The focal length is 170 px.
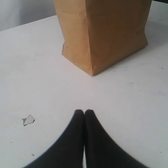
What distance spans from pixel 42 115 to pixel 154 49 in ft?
1.15

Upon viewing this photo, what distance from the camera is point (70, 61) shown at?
1.512 feet

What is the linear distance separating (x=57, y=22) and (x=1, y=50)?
26.7 centimetres

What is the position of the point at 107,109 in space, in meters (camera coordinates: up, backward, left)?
(-0.047, -0.324, -0.043)

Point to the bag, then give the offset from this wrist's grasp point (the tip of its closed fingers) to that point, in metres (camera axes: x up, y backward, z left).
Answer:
(107, 31), offset (0.136, -0.237, -0.049)

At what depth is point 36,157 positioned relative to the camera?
26.1cm

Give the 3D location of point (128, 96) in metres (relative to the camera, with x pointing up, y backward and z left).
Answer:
(-0.025, -0.346, -0.089)

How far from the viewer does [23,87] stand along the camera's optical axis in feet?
1.28

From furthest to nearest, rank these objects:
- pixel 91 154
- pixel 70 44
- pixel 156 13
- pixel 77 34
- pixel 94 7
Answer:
pixel 156 13, pixel 70 44, pixel 77 34, pixel 94 7, pixel 91 154

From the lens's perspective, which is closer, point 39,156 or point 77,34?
point 39,156

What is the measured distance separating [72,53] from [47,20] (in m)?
0.38

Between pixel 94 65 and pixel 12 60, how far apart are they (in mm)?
249

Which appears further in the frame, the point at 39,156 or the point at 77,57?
the point at 77,57

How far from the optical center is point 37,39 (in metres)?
0.59

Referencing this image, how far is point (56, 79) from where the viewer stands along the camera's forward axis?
0.41m

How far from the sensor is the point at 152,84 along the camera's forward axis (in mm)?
370

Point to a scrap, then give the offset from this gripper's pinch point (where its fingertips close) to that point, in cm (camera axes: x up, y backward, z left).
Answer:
(28,120), offset (-3.9, -19.5, 10.2)

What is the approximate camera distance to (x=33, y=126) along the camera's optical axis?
1.000ft

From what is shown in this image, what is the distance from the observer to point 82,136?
88mm
